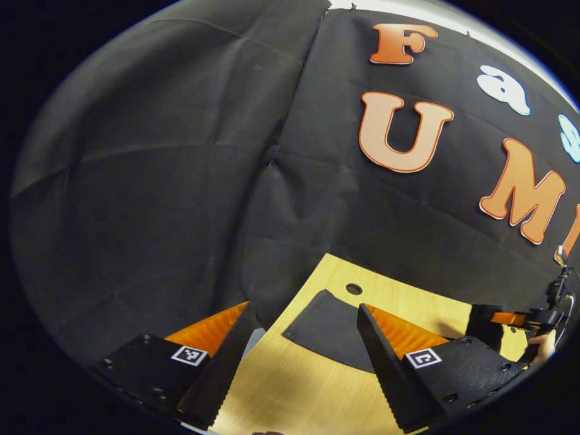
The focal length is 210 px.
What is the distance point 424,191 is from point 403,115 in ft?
1.01

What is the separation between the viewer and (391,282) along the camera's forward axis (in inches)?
25.66

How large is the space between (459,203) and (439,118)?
12.76 inches

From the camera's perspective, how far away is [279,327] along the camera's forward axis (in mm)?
387

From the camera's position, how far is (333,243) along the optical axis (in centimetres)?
82.6

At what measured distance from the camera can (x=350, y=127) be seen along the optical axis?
0.63 meters

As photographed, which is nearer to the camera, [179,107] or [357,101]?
[179,107]

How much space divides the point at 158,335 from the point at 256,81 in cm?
100.4

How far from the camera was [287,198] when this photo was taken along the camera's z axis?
2.583ft

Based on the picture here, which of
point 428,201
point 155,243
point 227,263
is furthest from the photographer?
point 227,263

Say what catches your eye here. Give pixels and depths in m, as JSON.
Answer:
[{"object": "jeans", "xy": [324, 333], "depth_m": 0.380}]

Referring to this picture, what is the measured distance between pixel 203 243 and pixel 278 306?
553 millimetres

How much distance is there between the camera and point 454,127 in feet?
1.37

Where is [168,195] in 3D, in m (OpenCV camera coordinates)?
(-0.306, -0.063, 0.440)

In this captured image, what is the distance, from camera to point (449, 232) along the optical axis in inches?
20.72

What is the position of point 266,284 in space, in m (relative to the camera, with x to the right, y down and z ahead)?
(-0.111, 0.349, 0.879)

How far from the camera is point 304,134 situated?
2.184ft

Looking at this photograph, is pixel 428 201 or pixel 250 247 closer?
pixel 428 201
